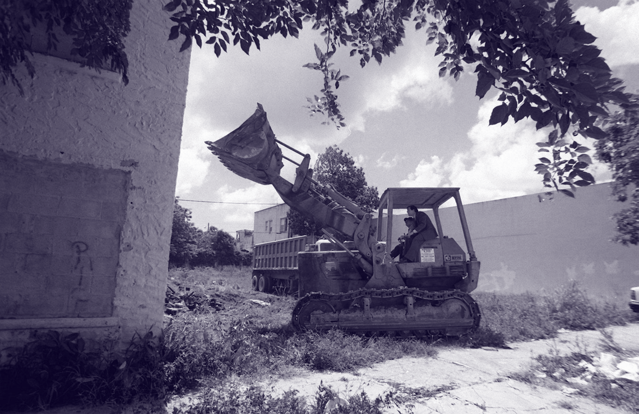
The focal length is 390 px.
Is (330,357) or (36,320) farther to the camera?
(330,357)

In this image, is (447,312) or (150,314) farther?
(447,312)

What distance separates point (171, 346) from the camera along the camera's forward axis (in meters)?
4.20

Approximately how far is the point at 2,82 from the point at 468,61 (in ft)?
14.4

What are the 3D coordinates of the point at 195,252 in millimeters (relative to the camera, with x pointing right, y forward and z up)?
(-11338, 35625, -4191)

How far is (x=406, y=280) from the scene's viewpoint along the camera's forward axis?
7.28 metres

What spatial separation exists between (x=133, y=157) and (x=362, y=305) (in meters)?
4.44

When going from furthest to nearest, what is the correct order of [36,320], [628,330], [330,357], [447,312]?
[628,330], [447,312], [330,357], [36,320]

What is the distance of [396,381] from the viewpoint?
4262 mm

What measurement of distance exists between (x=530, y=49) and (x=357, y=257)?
5.39m

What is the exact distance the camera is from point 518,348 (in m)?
6.27

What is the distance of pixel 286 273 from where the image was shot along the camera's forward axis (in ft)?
45.2

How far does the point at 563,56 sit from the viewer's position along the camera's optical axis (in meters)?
2.19

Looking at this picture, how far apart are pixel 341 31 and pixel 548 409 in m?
4.57

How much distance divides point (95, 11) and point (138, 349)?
321 cm

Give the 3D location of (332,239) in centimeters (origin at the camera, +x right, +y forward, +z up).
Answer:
(25, 743, -63)

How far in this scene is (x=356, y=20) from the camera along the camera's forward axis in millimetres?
4305

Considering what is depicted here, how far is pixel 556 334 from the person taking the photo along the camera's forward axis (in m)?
7.26

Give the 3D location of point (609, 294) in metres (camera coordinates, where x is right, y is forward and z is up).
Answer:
(9.24, 12.39, -2.80)

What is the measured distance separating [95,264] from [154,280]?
0.63 m

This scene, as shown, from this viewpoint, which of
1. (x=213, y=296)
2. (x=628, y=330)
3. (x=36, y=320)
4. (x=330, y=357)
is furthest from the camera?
(x=213, y=296)

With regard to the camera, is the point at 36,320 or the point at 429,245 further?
the point at 429,245

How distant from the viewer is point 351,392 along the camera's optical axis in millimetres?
3787
